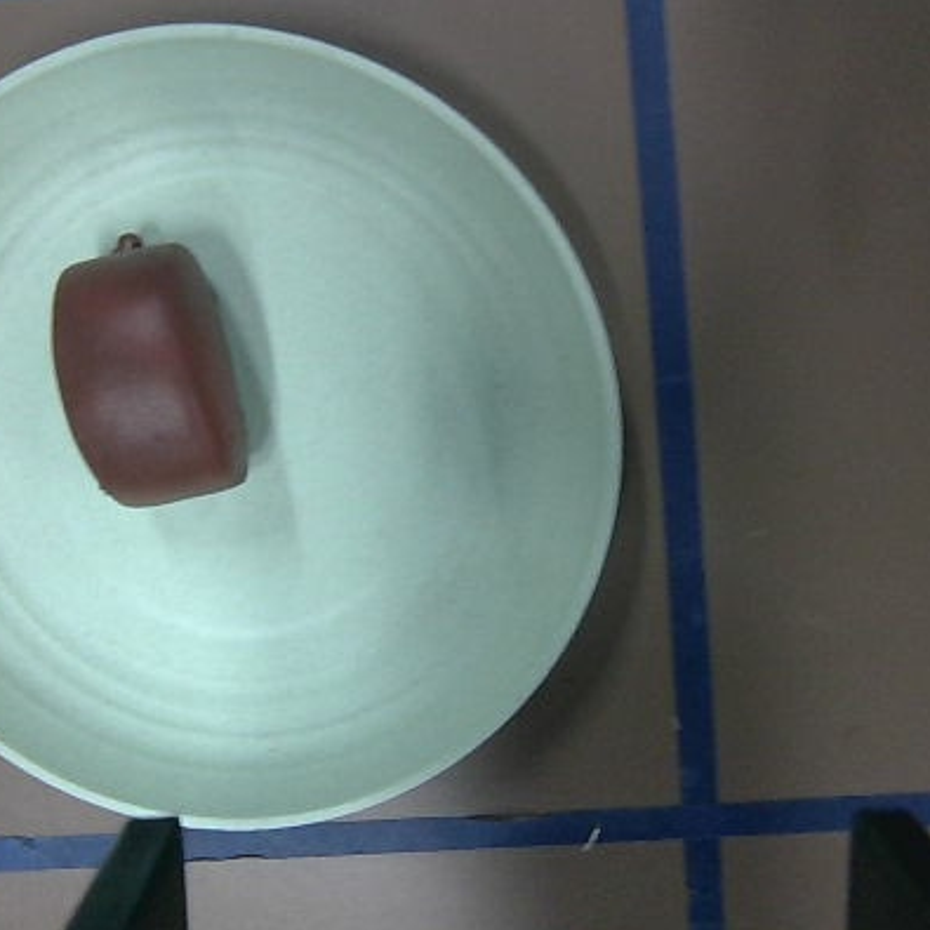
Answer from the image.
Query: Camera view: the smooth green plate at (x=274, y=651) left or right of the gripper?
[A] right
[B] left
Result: B
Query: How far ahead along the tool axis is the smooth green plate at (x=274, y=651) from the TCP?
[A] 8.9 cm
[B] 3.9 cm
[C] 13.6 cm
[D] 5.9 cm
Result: C
